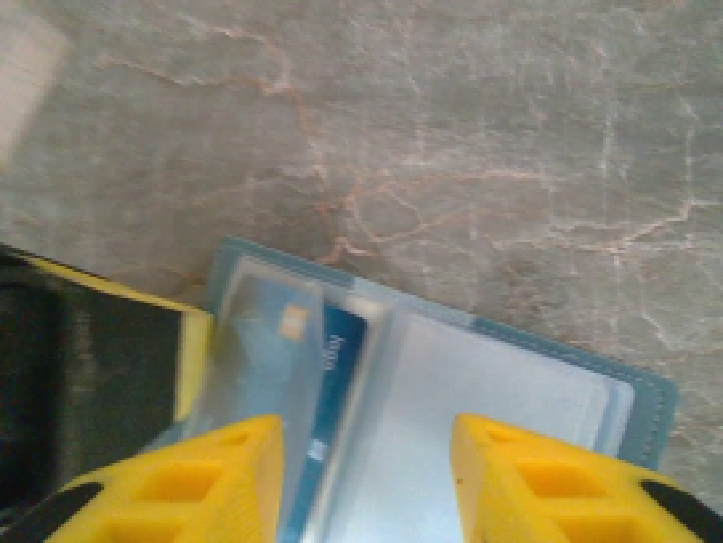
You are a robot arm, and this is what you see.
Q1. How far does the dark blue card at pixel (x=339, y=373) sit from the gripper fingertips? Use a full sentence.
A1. The distance from the fingertips to the dark blue card at pixel (x=339, y=373) is 6.0 cm.

